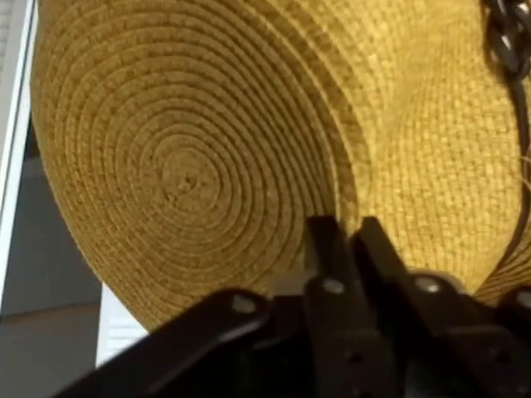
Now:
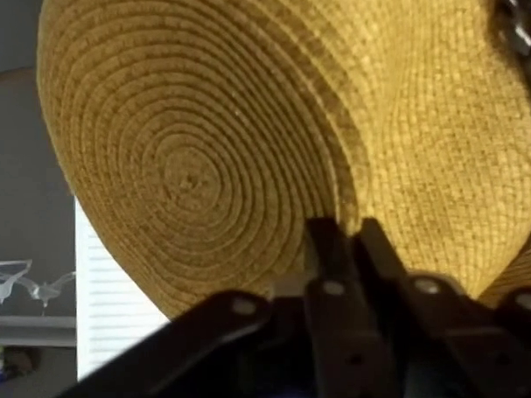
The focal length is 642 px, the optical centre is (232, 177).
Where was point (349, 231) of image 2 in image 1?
moved
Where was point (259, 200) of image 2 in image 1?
moved
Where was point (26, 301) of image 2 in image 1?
out of view
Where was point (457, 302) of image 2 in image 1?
on the gripper
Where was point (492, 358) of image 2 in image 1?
on the gripper
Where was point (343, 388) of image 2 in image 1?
on the gripper
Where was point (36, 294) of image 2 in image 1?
out of view
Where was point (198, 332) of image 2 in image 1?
on the gripper
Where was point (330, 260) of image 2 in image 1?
on the gripper
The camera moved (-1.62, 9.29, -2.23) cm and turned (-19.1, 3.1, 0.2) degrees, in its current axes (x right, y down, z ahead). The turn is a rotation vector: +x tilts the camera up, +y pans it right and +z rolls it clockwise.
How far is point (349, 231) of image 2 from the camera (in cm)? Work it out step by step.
Match in image 1: it moved, so can't triangulate
Estimated depth ≈ 16.1 cm
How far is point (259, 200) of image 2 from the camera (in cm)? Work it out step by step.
Match in image 1: it moved, so can't triangulate
Estimated depth ≈ 17.0 cm
